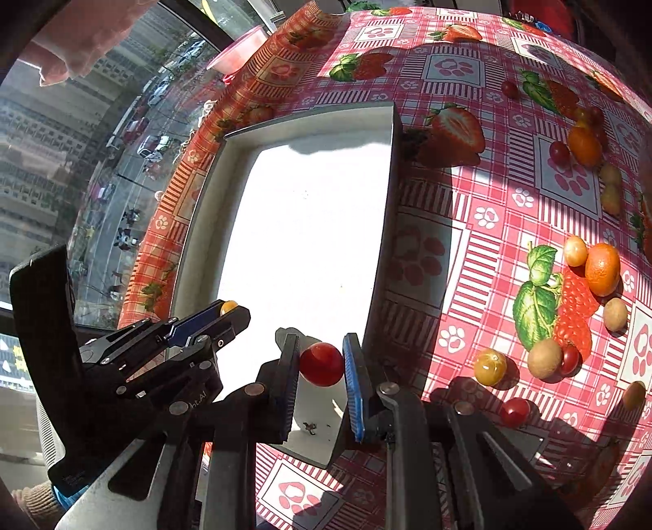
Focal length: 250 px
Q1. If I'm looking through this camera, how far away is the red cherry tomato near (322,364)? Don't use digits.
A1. Eleven centimetres.

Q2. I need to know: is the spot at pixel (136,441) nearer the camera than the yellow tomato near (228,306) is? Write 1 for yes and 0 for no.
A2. 1

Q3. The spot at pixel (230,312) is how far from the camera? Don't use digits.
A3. Seventeen centimetres.

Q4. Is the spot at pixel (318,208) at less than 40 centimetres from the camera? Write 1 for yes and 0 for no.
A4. 1

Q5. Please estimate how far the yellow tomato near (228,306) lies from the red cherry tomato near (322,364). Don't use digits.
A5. Ten centimetres.

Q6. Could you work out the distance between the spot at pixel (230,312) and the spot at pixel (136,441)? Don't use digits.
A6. Twelve centimetres.

